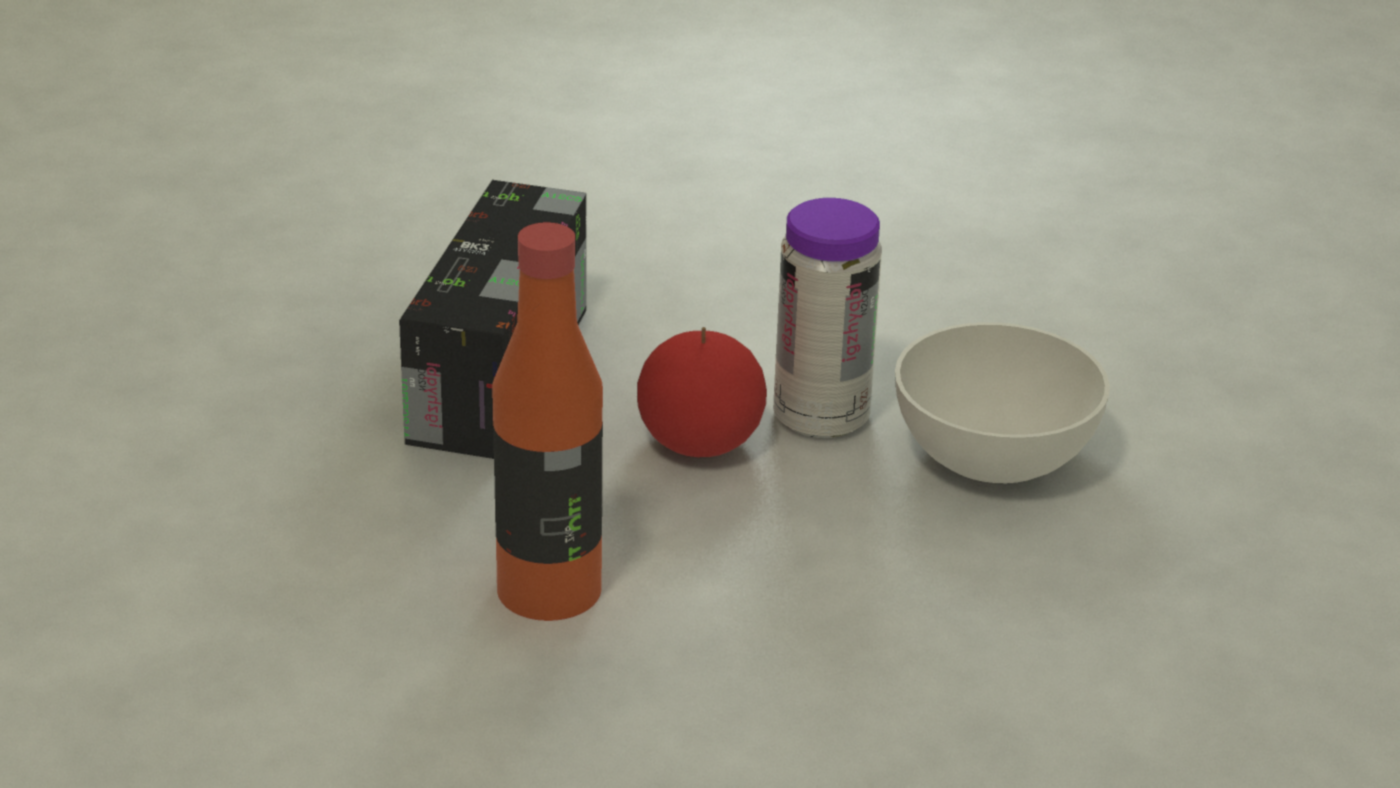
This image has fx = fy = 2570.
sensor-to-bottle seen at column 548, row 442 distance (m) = 1.38
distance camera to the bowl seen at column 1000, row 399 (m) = 1.62
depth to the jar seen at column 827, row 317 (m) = 1.55
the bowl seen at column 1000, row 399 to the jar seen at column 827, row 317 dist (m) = 0.14
